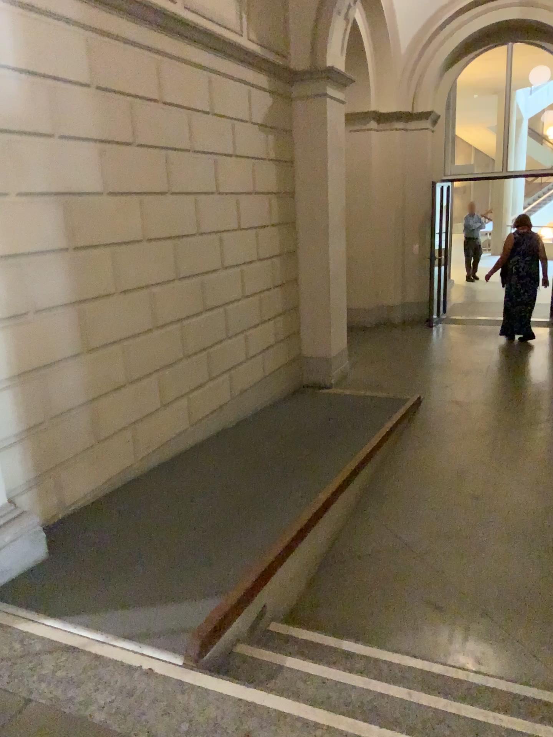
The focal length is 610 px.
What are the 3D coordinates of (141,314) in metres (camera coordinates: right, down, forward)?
(-0.86, -0.33, 3.87)

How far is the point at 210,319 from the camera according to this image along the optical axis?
467cm

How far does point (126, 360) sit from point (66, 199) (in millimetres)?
1025

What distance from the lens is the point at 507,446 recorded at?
15.6 ft

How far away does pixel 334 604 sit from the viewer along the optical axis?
119 inches

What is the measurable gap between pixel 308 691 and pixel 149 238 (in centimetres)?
279

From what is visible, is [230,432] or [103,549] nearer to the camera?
[103,549]

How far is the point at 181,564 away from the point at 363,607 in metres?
0.92

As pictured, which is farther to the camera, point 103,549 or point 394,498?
point 394,498

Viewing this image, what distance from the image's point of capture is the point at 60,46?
311 centimetres

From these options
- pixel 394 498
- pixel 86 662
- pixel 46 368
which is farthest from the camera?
pixel 394 498

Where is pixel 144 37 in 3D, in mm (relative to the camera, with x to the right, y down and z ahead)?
(-812, -1999, 3730)

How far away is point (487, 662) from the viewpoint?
100 inches

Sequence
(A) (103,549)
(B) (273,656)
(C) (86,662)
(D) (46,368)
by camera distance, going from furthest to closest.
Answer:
(D) (46,368), (A) (103,549), (B) (273,656), (C) (86,662)

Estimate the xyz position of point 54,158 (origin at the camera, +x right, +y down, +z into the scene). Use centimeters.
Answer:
(-112, -105, 310)

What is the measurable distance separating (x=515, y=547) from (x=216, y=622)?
1.95m

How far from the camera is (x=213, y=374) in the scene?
4766 millimetres

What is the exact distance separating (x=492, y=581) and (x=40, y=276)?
276 cm

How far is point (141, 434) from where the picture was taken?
3965 mm

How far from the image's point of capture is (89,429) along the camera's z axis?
3492 mm

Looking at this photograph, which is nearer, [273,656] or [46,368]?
[273,656]

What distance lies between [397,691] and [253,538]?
1.09 meters

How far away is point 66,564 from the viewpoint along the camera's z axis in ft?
9.23
